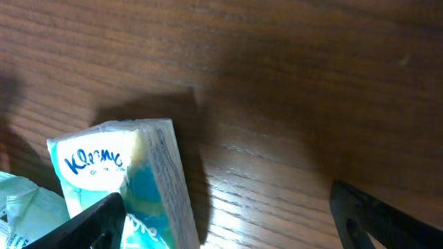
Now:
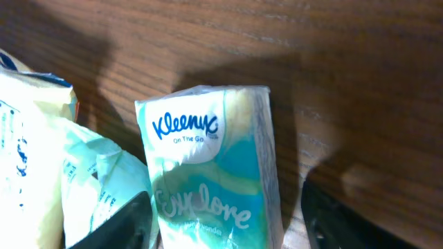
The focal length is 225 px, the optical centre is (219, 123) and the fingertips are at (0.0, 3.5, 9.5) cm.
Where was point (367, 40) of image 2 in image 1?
[238, 82]
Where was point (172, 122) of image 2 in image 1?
[86, 156]
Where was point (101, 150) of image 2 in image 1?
[14, 190]
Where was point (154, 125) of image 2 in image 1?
[67, 162]
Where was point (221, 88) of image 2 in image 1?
[125, 125]
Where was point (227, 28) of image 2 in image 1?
[130, 70]
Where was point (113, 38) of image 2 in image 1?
[21, 76]
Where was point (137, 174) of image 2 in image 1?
[55, 210]
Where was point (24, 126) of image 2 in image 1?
out of view
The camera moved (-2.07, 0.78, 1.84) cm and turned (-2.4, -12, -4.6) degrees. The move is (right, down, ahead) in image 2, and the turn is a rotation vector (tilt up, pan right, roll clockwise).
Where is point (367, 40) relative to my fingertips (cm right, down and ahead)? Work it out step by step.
In image 1: (238, 82)
Lens distortion: small
Corrected for the turn = (238, 82) rotated by (2.4, 12, 4.6) degrees = (291, 74)
Shift in x = 291 − 367 = -76 px
Pixels from centre = 291 − 219 = 72 px
Depth = (focal length × move right − pixels from centre × move ahead) / shift = (225 × (-2.07) − 72 × 1.84) / (-76) = (-465.75 − 132.48) / (-76) = -598.23 / (-76) = 7.9 cm
Right of the camera = (x − centre x) × depth / focal length = (367 − 219) × 7.9 / 225 = 5.2 cm
Down from the camera = (y − centre y) × depth / focal length = (40 − 123) × 7.9 / 225 = -2.9 cm
Offset = (right, down, depth) − fingertips = (5.2, -2.9, 7.9) − (0.0, 3.5, 9.5) = (5.2, -6.4, -1.6) cm
Between the fingers? no
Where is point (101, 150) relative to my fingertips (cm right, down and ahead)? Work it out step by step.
In image 1: (14, 190)
Lens distortion: small, but the point shifts too little to triangulate reliably
Depth by eye ≈ 12.2 cm
Right of the camera = (x − centre x) × depth / focal length = (101 − 219) × 12.2 / 225 = -6.4 cm
Down from the camera = (y − centre y) × depth / focal length = (150 − 123) × 12.2 / 225 = 1.5 cm
Offset = (right, down, depth) − fingertips = (-6.4, 1.5, 12.2) − (0.0, 3.5, 9.5) = (-6.4, -2.0, 2.7) cm
Between the fingers? no
